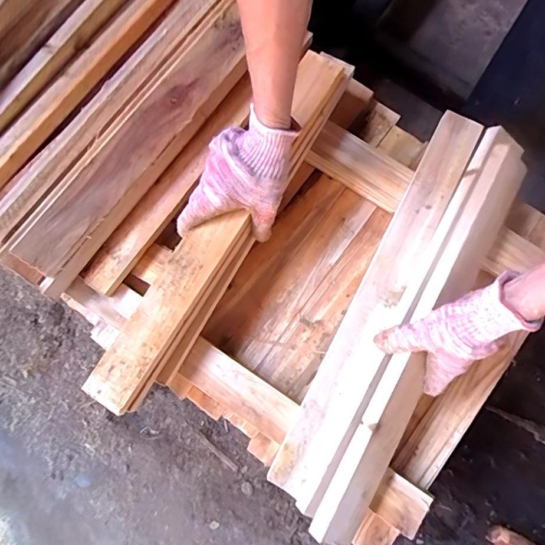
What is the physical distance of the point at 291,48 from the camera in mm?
362

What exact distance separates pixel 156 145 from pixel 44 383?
0.55 m

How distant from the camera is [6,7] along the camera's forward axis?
0.51 meters

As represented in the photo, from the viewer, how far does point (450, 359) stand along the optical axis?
0.42 metres

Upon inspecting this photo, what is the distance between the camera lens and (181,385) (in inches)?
21.54

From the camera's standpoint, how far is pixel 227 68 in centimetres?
50.9

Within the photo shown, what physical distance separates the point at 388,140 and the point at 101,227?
1.343ft

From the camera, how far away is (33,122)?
529 mm

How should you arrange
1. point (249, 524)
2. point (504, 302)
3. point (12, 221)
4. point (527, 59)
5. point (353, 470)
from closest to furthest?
point (504, 302)
point (353, 470)
point (12, 221)
point (527, 59)
point (249, 524)

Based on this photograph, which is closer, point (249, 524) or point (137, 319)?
point (137, 319)

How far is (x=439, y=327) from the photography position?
411 millimetres

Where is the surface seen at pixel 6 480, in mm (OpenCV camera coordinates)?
(-484, 379, 752)

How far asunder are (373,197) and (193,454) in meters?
0.55

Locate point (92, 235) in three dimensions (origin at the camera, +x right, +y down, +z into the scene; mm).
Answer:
(-214, -44, 491)

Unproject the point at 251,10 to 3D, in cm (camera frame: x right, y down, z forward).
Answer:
(-1.7, -21.3, 33.6)

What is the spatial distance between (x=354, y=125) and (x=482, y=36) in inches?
21.04

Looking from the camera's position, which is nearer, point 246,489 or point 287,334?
point 287,334

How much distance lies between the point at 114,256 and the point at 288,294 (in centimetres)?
23.1

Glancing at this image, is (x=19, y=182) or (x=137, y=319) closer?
(x=137, y=319)

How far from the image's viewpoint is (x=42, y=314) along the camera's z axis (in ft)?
2.69

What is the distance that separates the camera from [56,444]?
29.88 inches

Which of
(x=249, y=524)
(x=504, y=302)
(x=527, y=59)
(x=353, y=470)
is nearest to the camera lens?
(x=504, y=302)

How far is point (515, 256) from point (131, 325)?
47.4 cm
